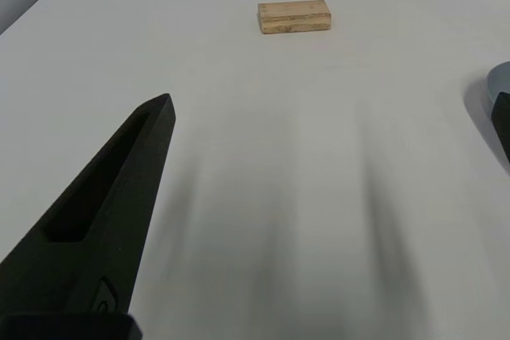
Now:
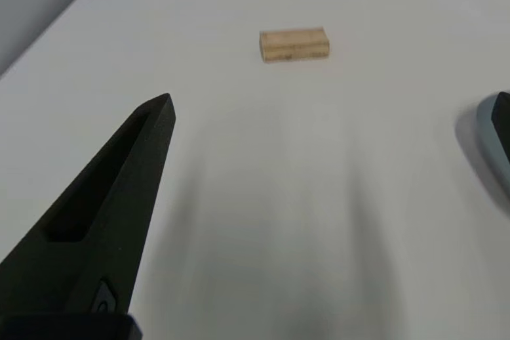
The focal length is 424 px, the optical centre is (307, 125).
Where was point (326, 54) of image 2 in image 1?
[328, 26]
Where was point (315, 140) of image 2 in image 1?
[317, 110]
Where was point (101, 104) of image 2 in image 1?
[90, 75]
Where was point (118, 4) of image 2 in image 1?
out of view
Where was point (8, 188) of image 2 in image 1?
out of view
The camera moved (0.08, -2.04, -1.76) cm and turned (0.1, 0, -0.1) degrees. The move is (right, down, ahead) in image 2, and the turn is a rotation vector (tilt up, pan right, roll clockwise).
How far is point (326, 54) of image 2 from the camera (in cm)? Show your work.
In image 1: (328, 26)
Lens distortion: small
With the camera's turn undone = (328, 26) rotated by (-0.1, 0, 0.1) degrees = (328, 27)
Parallax in y = 27 - 54 = -27 px
Pixels from centre = 27 - 125 = -98 px
Depth = (focal length * move down - pixels from centre * move ahead) / parallax = (424 * (-2.04) - (-98) * (-1.76)) / (-27) = (-864.96 - 172.48) / (-27) = -1037.44 / (-27) = 38.4 cm
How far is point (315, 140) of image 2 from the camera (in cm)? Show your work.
In image 1: (317, 110)
Lens distortion: small
With the camera's turn undone = (317, 110) rotated by (-0.1, 0, 0.1) degrees = (317, 111)
Parallax in y = 111 - 140 = -29 px
Pixels from centre = 111 - 125 = -14 px
Depth = (focal length * move down - pixels from centre * move ahead) / parallax = (424 * (-2.04) - (-14) * (-1.76)) / (-29) = (-864.96 - 24.64) / (-29) = -889.6 / (-29) = 30.7 cm
